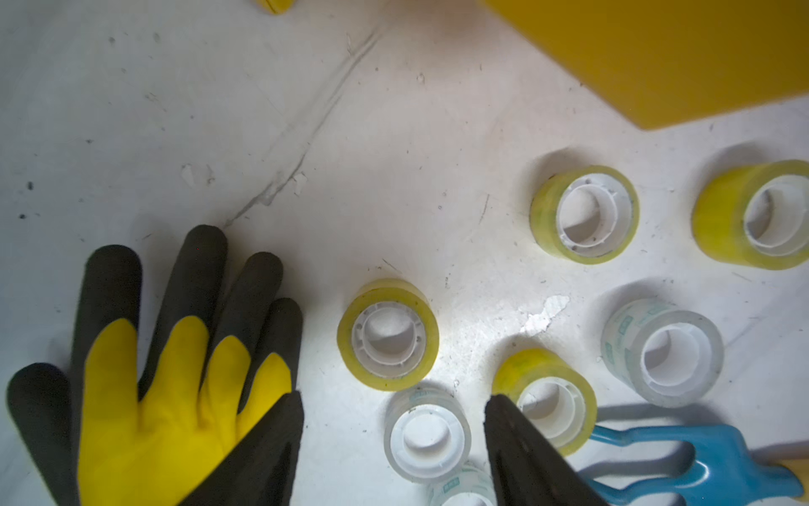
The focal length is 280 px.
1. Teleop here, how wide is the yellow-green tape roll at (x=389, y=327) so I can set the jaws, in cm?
roughly 4.9 cm
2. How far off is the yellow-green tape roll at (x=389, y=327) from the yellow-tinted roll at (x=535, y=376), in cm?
About 7.6 cm.
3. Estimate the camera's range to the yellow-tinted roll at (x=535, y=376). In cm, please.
I'd estimate 13.9 cm.
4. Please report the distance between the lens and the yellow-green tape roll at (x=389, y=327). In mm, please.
152 mm.
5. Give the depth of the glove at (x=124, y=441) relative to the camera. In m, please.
Depth: 0.123 m.
